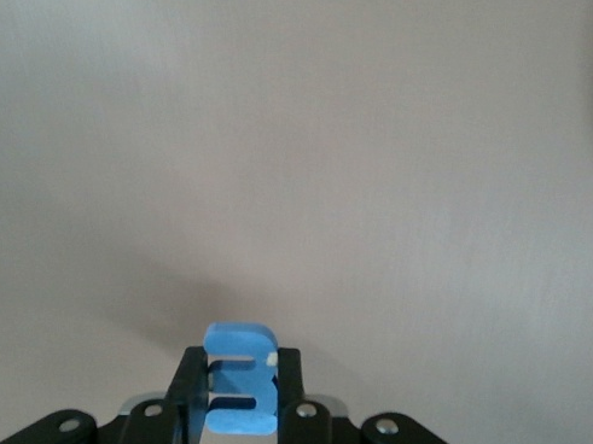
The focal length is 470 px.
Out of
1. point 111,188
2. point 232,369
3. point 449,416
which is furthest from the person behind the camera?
point 449,416

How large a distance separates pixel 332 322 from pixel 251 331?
0.186ft

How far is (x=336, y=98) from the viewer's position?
19.0 centimetres

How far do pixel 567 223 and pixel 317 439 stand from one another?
0.503 ft

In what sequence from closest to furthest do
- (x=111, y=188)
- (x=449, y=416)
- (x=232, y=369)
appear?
(x=232, y=369), (x=111, y=188), (x=449, y=416)

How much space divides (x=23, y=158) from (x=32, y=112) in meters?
0.02

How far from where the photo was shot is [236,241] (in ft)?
0.63

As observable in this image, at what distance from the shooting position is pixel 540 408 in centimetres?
20.9

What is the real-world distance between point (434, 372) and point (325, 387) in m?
0.05

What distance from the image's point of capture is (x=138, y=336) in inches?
7.54

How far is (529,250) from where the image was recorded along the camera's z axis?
20.2 cm

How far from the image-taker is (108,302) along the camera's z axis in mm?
189

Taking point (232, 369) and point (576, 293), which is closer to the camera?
point (232, 369)

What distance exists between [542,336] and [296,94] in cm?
14.7

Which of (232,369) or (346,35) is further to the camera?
(346,35)

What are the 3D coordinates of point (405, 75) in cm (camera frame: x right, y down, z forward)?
(4.4, -6.0, 19.1)

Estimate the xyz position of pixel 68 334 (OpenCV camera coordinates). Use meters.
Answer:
(-0.095, 0.047, 0.189)

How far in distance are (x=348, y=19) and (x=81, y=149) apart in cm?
11.9

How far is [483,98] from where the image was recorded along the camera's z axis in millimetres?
195

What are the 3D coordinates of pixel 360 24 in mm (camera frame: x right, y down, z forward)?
(26, -79, 188)

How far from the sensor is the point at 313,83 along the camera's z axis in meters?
0.19

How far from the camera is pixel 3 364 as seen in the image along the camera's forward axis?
0.19m

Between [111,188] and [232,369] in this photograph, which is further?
[111,188]
